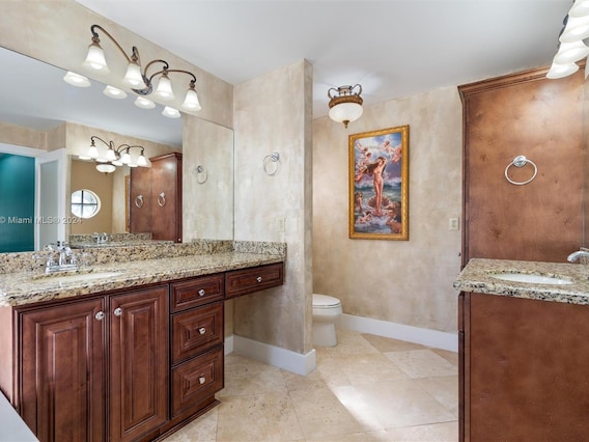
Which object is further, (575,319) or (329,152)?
(329,152)

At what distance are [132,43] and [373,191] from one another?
242 cm

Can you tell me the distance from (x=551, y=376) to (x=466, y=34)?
1992 millimetres

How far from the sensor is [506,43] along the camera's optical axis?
2144 millimetres

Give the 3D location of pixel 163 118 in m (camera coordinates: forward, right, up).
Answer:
(2.19, -0.97, 0.75)

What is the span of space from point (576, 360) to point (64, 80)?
2.72 meters

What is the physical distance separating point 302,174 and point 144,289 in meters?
1.35

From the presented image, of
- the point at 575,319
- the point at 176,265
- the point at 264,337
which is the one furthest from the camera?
the point at 264,337

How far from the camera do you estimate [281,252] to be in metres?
2.39

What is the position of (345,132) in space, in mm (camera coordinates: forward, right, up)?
(3380, 558, 980)

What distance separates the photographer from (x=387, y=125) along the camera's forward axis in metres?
3.14

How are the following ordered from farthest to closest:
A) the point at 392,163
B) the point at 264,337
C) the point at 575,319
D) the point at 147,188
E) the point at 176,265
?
the point at 392,163, the point at 264,337, the point at 147,188, the point at 176,265, the point at 575,319

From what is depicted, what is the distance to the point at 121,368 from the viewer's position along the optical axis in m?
1.36

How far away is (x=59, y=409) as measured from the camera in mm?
1158

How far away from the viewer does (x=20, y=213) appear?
1.53 meters

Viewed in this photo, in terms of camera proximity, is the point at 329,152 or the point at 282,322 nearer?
the point at 282,322

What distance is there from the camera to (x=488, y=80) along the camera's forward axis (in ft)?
6.96

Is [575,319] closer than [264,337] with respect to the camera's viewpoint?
Yes

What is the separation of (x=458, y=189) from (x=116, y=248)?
281 centimetres

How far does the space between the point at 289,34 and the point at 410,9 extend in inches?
28.5

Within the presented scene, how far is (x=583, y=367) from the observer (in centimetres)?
117

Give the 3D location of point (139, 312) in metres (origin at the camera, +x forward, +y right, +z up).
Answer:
(1.43, -0.75, -0.44)

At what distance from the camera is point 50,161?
5.40 feet
